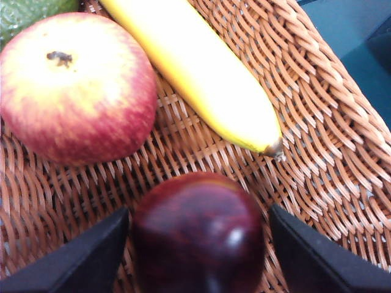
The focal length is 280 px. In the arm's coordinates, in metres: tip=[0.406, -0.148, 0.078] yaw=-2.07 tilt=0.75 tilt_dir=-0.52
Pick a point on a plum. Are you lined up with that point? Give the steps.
Plum: pixel (198, 234)
Spot straight below the gripper: (202, 213)
Gap right in the image ≈ -0.001 m
Gap up in the image ≈ -0.011 m
Image right, in the arm's axes = (cos(yaw), sin(yaw)) = (cos(-2.07), sin(-2.07)) = (-0.479, -0.878)
Image up, in the arm's axes = (-sin(yaw), cos(yaw)) = (0.878, -0.479)
Move = gap right × image right + gap up × image up = -0.001 × (-0.479, -0.878) + (-0.011) × (0.878, -0.479) = (-0.009, 0.006) m
Goal = tip + move = (0.406, -0.148) + (-0.009, 0.006) = (0.397, -0.142) m
Length of the move = √((-0.009)² + 0.006²) = 0.011 m
Lined up (within 0.02 m)? 0.011 < 0.02, so yes
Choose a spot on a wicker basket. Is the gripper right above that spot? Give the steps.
Wicker basket: pixel (330, 147)
Spot straight below the gripper: (202, 213)
Gap right in the image ≈ 0.065 m
Gap up in the image ≈ 0.033 m
Image right, in the arm's axes = (cos(yaw), sin(yaw)) = (cos(-2.07), sin(-2.07)) = (-0.479, -0.878)
Image up, in the arm's axes = (-sin(yaw), cos(yaw)) = (0.878, -0.479)
Move = gap right × image right + gap up × image up = 0.065 × (-0.479, -0.878) + 0.033 × (0.878, -0.479) = (-0.002, -0.073) m
Goal = tip + move = (0.406, -0.148) + (-0.002, -0.073) = (0.404, -0.221) m
Length of the move = √((-0.002)² + (-0.073)²) = 0.073 m
Lined up (within 0.02 m)? 0.073 ≥ 0.02, so no
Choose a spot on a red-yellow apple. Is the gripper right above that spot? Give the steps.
Red-yellow apple: pixel (76, 85)
Spot straight below the gripper: (202, 213)
Gap right in the image ≈ -0.049 m
Gap up in the image ≈ 0.045 m
Image right, in the arm's axes = (cos(yaw), sin(yaw)) = (cos(-2.07), sin(-2.07)) = (-0.479, -0.878)
Image up, in the arm's axes = (-sin(yaw), cos(yaw)) = (0.878, -0.479)
Move = gap right × image right + gap up × image up = -0.049 × (-0.479, -0.878) + 0.045 × (0.878, -0.479) = (0.063, 0.021) m
Goal = tip + move = (0.406, -0.148) + (0.063, 0.021) = (0.469, -0.127) m
Length of the move = √(0.063² + 0.021²) = 0.066 m
Lined up (within 0.02 m)? 0.066 ≥ 0.02, so no
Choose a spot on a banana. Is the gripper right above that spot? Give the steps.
Banana: pixel (201, 80)
Spot straight below the gripper: (202, 213)
Gap right in the image ≈ 0.001 m
Gap up in the image ≈ 0.069 m
Image right, in the arm's axes = (cos(yaw), sin(yaw)) = (cos(-2.07), sin(-2.07)) = (-0.479, -0.878)
Image up, in the arm's axes = (-sin(yaw), cos(yaw)) = (0.878, -0.479)
Move = gap right × image right + gap up × image up = 0.001 × (-0.479, -0.878) + 0.069 × (0.878, -0.479) = (0.060, -0.034) m
Goal = tip + move = (0.406, -0.148) + (0.060, -0.034) = (0.466, -0.182) m
Length of the move = √(0.060² + (-0.034)²) = 0.069 m
Lined up (within 0.02 m)? 0.069 ≥ 0.02, so no
